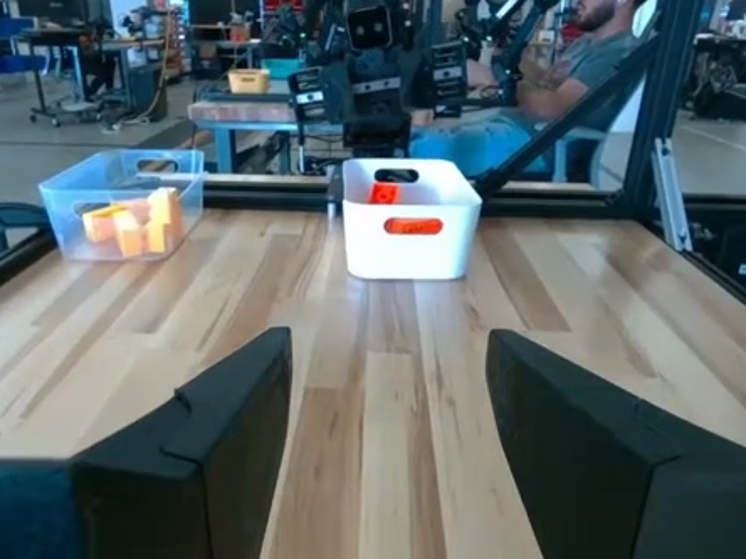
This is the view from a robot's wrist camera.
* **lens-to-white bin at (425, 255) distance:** 55.1 cm
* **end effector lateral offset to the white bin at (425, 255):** 6.5 cm to the right
